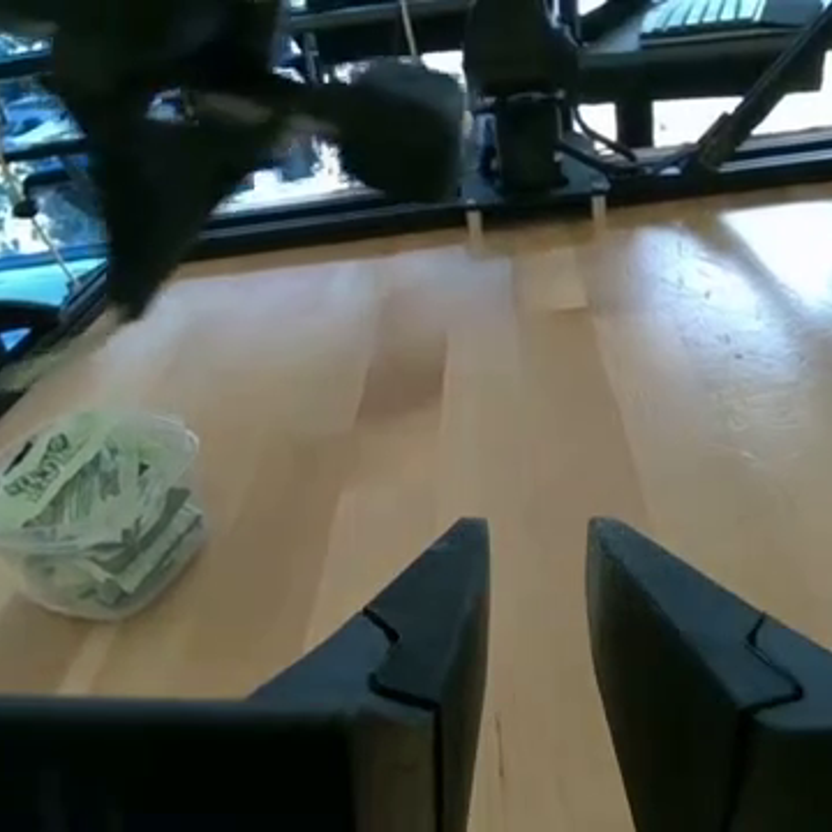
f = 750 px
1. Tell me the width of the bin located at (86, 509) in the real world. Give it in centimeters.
Looks like 8.6cm.
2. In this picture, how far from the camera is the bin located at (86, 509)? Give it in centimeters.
Looks like 29.4cm.
